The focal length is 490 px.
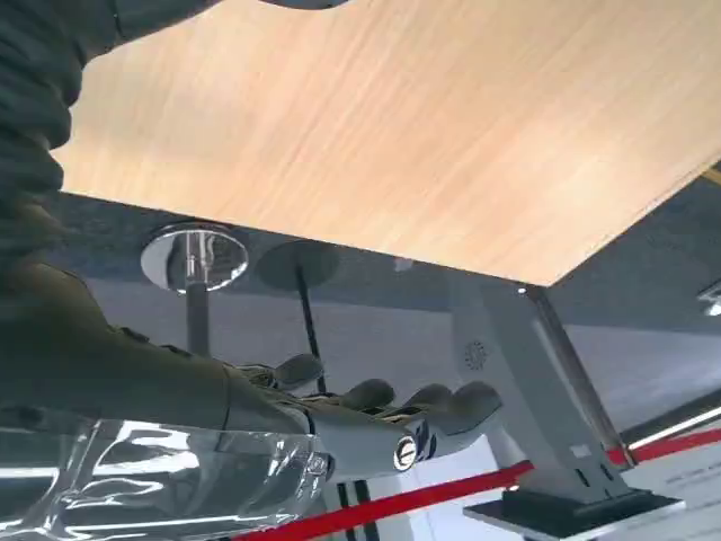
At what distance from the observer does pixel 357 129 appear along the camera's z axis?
348 millimetres

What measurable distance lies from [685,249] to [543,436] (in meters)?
1.843

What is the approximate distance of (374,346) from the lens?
2305mm

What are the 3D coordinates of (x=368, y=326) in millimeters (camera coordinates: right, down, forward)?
(40, 244, 2134)

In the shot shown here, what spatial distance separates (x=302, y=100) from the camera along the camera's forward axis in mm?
317

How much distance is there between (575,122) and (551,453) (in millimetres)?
1027

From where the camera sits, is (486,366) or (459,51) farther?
(486,366)

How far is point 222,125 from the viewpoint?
0.317 m

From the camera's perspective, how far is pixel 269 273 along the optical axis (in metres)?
1.634

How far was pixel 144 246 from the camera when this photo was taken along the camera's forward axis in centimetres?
137.6

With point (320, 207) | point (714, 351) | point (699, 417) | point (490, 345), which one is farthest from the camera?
point (699, 417)

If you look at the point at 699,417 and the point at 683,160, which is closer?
the point at 683,160

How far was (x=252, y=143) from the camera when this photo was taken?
334 millimetres

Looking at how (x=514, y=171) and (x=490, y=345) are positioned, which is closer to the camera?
(x=514, y=171)

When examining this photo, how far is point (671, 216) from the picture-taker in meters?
2.150

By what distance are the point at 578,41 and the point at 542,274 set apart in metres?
0.322

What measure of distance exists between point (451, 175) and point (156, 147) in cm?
22.9

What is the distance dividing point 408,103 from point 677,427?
740.3 cm

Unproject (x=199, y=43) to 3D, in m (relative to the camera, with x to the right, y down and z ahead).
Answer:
(-0.088, -0.125, 0.271)

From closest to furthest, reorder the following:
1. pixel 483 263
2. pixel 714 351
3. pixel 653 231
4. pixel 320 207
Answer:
pixel 320 207 → pixel 483 263 → pixel 653 231 → pixel 714 351

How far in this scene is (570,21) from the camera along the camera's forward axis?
31.7cm

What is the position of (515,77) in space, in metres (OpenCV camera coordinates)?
(0.112, -0.139, 0.344)

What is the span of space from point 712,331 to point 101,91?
4.733 metres
